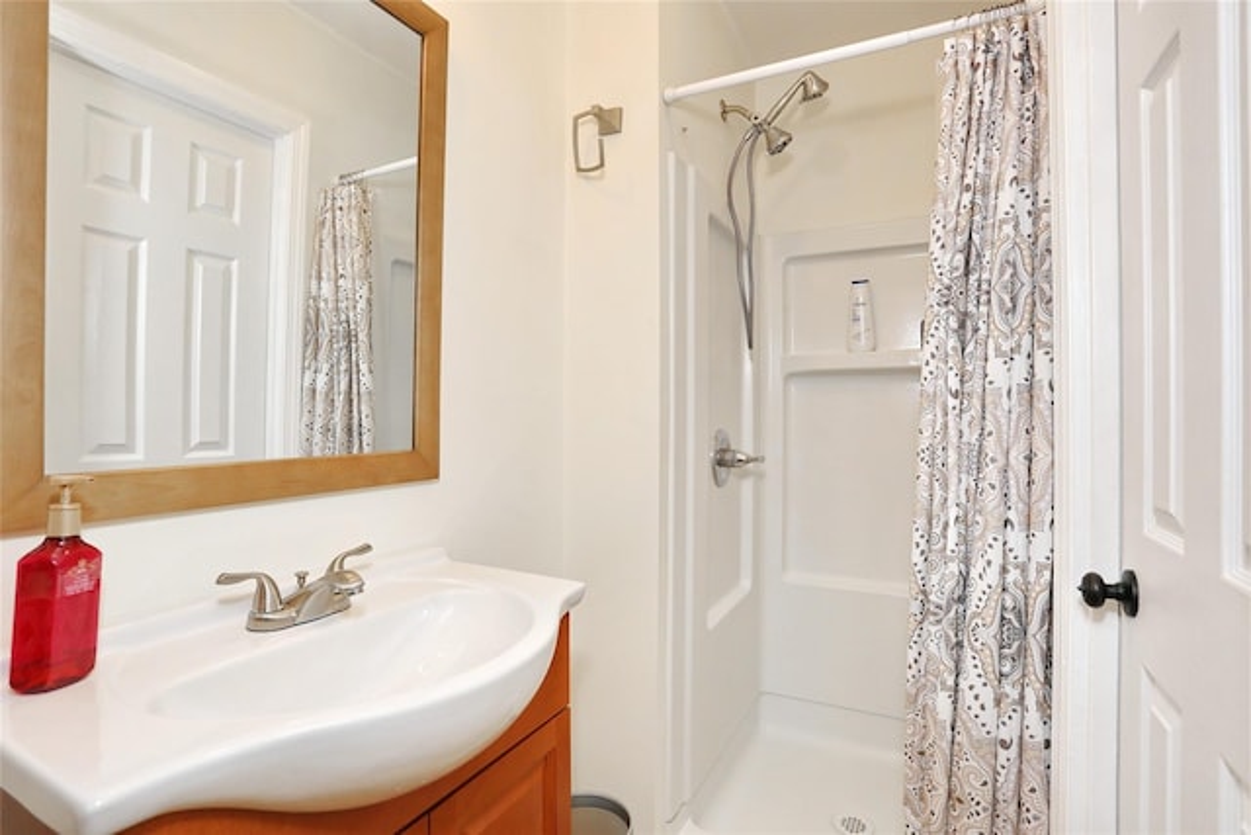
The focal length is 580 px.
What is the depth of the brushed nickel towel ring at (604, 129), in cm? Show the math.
Endpoints: (595, 104), (595, 174)
Physical size ≈ 17.2 cm
Apparent size = 174 − 104 = 70 px
Distance = focal length × physical size ÷ apparent size = 580 × 17.2 ÷ 70 = 142.5 cm
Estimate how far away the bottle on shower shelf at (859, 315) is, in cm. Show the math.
Endpoints: (858, 279), (862, 351)
Physical size ≈ 25.6 cm
Apparent size = √((862 − 858)² + (351 − 279)²) = 72 px
Distance = focal length × physical size ÷ apparent size = 580 × 25.6 ÷ 72 = 206.2 cm
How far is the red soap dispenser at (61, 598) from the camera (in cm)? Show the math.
Endpoints: (65, 476), (50, 692)
Physical size ≈ 21.5 cm
Apparent size = √((65 − 50)² + (692 − 476)²) = 217 px
Distance = focal length × physical size ÷ apparent size = 580 × 21.5 ÷ 217 = 57.5 cm
